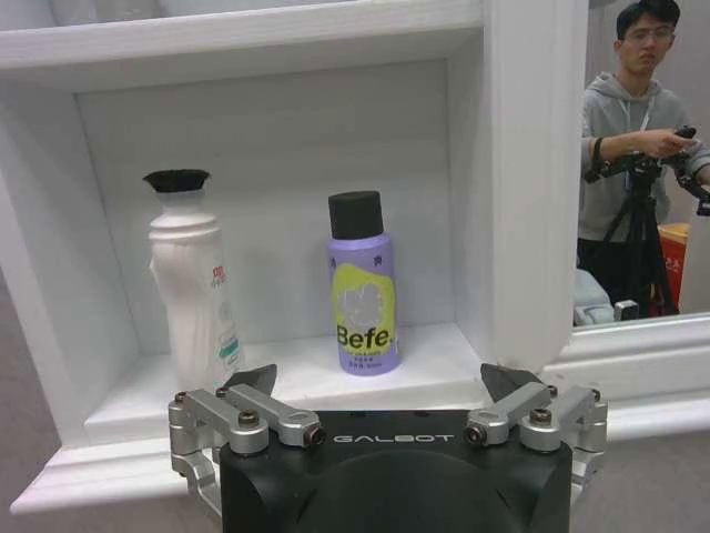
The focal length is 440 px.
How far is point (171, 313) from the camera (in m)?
0.26
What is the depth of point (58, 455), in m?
0.28
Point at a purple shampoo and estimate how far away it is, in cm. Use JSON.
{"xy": [363, 284], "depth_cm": 28.2}
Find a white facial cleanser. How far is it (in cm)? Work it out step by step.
Position in the image: (194, 279)
Edge pixels: (156, 285), (226, 273)
Size in the image = √((226 - 156)² + (285 - 273)²) = 71 px
Real size ≈ 4.0 cm
Depth = focal length · real size / size in the image = 440 · 4.0 / 71 = 24.8 cm
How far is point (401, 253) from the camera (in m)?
0.35
